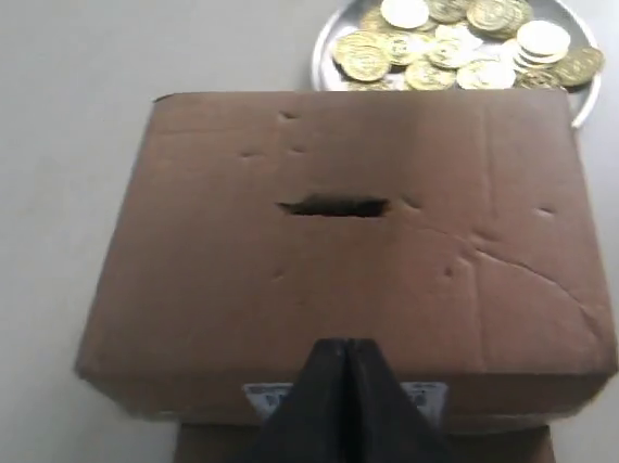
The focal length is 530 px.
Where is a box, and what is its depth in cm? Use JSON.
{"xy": [418, 222], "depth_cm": 21.7}
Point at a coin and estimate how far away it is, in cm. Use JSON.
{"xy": [582, 64], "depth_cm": 38.4}
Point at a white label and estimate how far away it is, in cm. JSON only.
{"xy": [428, 395], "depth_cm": 20.1}
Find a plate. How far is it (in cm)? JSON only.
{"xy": [327, 78], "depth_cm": 39.7}
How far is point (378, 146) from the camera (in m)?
0.236
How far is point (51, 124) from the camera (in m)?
0.390
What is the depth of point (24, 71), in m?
0.417
